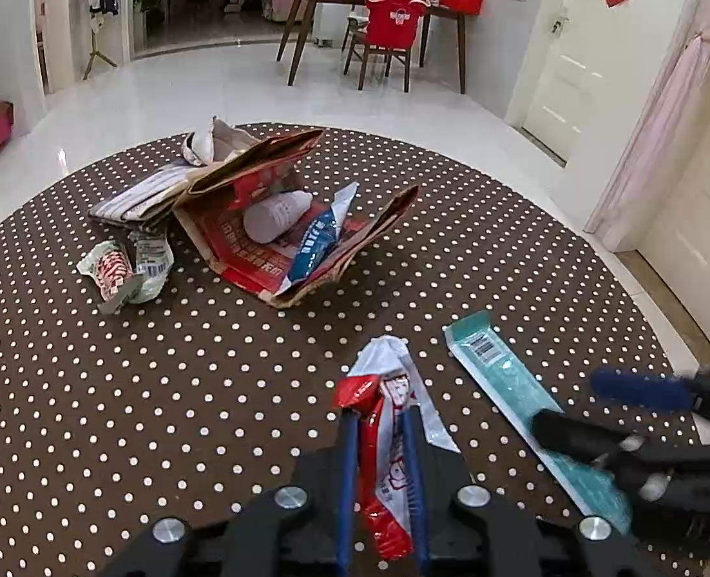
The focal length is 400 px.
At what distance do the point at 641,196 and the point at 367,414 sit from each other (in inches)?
77.36

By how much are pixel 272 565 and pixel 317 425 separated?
0.375 feet

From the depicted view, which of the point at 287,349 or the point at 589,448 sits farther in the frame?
the point at 287,349

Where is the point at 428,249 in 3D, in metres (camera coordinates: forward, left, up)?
(0.267, -0.049, 0.027)

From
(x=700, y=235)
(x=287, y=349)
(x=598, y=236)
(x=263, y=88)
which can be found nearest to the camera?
(x=287, y=349)

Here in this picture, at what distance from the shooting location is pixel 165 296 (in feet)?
0.704

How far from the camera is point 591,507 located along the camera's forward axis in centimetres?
14.4

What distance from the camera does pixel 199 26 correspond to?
4.156m

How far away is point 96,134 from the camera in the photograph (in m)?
2.023

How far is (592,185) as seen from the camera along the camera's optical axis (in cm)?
166.7

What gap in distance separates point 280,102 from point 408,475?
2.736 meters

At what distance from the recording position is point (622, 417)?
185 millimetres

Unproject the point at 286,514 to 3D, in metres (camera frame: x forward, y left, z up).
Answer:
(0.072, 0.015, -0.046)

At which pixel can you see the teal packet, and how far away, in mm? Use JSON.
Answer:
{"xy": [509, 380], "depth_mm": 196}

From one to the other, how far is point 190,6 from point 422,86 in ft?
12.218

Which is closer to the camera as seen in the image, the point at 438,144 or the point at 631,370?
the point at 631,370

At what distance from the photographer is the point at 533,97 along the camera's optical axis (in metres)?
2.537

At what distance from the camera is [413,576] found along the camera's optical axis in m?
0.126
